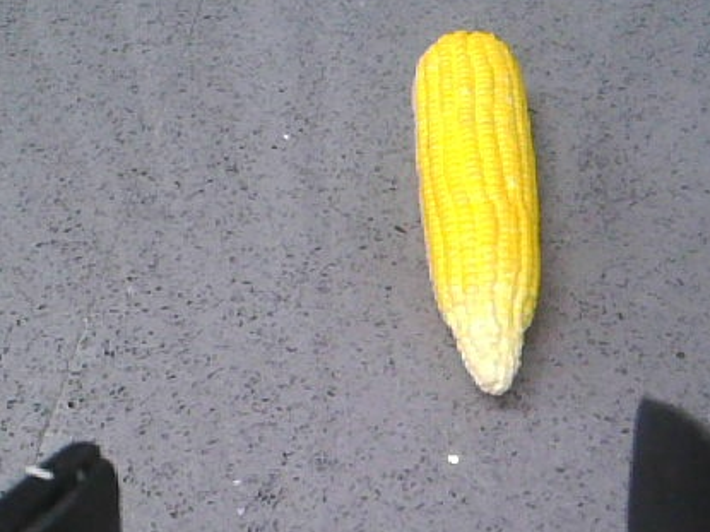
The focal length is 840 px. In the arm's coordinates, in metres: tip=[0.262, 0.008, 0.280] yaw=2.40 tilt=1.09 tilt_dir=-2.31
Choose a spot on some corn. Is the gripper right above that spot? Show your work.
Corn: at (476, 190)
Going straight down, the gripper lands: below the image
Gap right in the image ~ 0.037 m
Gap up in the image ~ 0.186 m
Image right, in the arm's axes = (cos(yaw), sin(yaw)) = (cos(2.40), sin(2.40)) = (-0.737, 0.675)
Image up, in the arm's axes = (-sin(yaw), cos(yaw)) = (-0.675, -0.737)
Move = gap right * image right + gap up * image up = 0.037 * (-0.737, 0.675) + 0.186 * (-0.675, -0.737) = (-0.153, -0.112) m
New position = tip + move = (0.262, 0.008) + (-0.153, -0.112) = (0.109, -0.104) m
Length of the move = sqrt((-0.153)**2 + (-0.112)**2) = 0.190 m
Lined up (within 0.02 m)? 0.190 >= 0.02, so no
